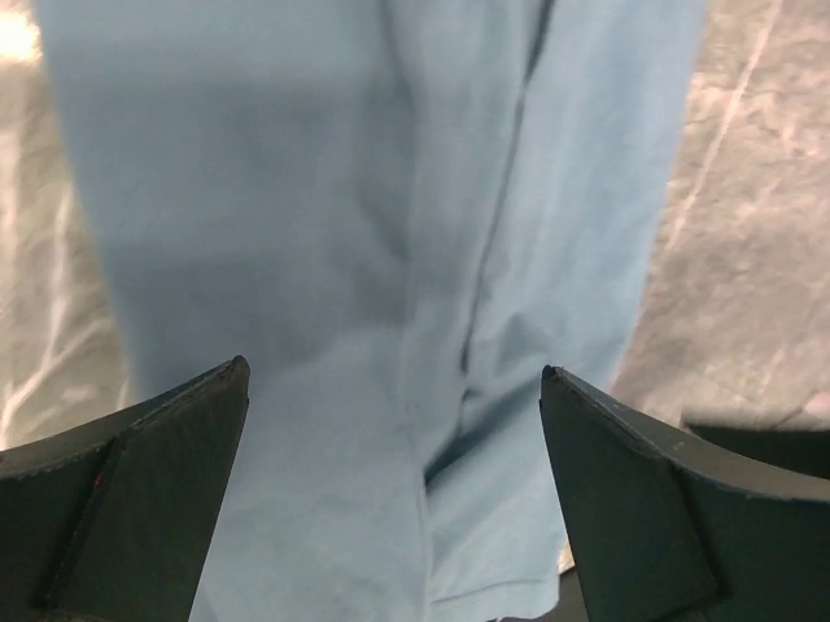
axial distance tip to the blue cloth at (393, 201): 7 centimetres
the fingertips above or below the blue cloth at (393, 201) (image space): below
